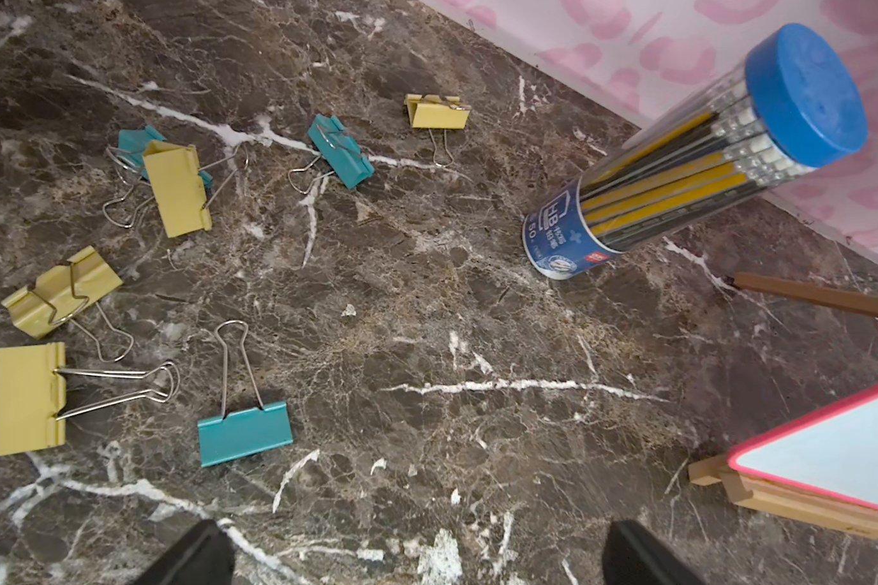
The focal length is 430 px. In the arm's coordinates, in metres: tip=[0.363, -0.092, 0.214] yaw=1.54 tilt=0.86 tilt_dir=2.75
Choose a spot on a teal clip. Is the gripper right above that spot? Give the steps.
Teal clip: pixel (339, 150)
Going straight down, the gripper lands at: (298, 482)
Error right in the image ≈ 0.008 m
Error up in the image ≈ 0.213 m
Image right, in the arm's axes = (cos(yaw), sin(yaw)) = (cos(1.54), sin(1.54)) = (0.031, 1.000)
Image up, in the arm's axes = (-sin(yaw), cos(yaw)) = (-1.000, 0.031)
Move = error right × image right + error up × image up = 0.008 × (0.031, 1.000) + 0.213 × (-1.000, 0.031) = (-0.213, 0.015) m
New position = tip + move = (0.363, -0.092) + (-0.213, 0.015) = (0.150, -0.077) m
Distance to move = √((-0.213)² + 0.015²) = 0.214 m
Lined up (within 0.02 m)? 0.214 ≥ 0.02, so no
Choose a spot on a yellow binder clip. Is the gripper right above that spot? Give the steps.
Yellow binder clip: pixel (29, 368)
Going straight down, the gripper lands at: (298, 482)
Error right in the image ≈ -0.143 m
Error up in the image ≈ 0.057 m
Image right, in the arm's axes = (cos(yaw), sin(yaw)) = (cos(1.54), sin(1.54)) = (0.031, 1.000)
Image up, in the arm's axes = (-sin(yaw), cos(yaw)) = (-1.000, 0.031)
Move = error right × image right + error up × image up = -0.143 × (0.031, 1.000) + 0.057 × (-1.000, 0.031) = (-0.061, -0.141) m
New position = tip + move = (0.363, -0.092) + (-0.061, -0.141) = (0.302, -0.233) m
Distance to move = √((-0.061)² + (-0.141)²) = 0.154 m
Lined up (within 0.02 m)? 0.154 ≥ 0.02, so no
